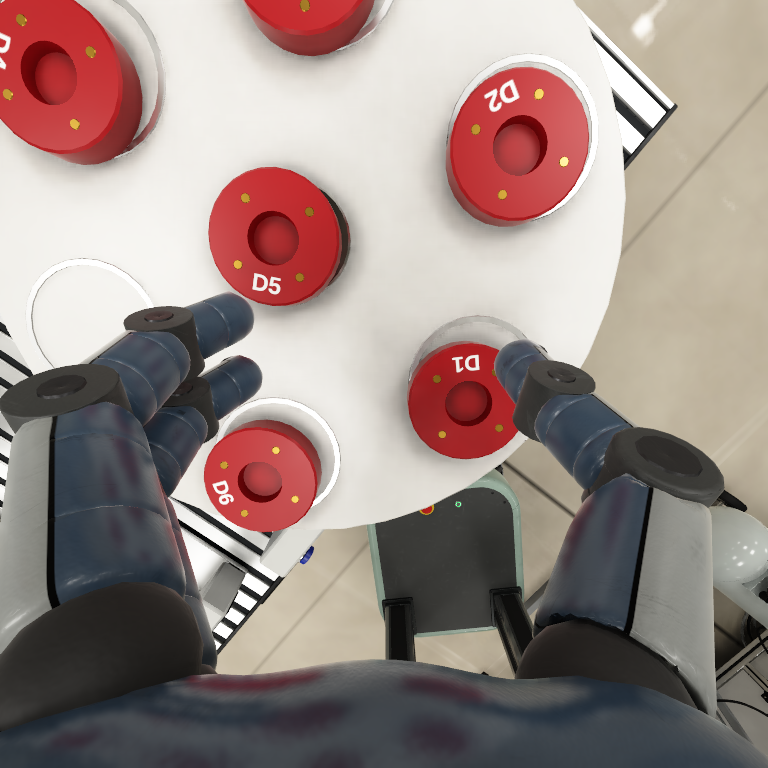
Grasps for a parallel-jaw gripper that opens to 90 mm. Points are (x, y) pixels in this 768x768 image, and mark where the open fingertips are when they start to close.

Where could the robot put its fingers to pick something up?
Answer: [[443, 91], [572, 221]]

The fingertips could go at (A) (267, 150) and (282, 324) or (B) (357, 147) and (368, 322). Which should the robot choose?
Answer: A

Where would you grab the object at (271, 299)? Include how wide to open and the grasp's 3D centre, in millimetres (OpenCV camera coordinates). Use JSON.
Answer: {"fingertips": [[244, 319], [327, 158]], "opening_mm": 80, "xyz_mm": [-45, -64, 166]}

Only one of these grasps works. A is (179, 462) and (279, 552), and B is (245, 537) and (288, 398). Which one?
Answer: B

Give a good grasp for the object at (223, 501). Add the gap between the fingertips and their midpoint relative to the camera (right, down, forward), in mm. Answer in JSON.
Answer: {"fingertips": [[202, 429], [330, 512]], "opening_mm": 78, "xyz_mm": [-60, 45, 189]}

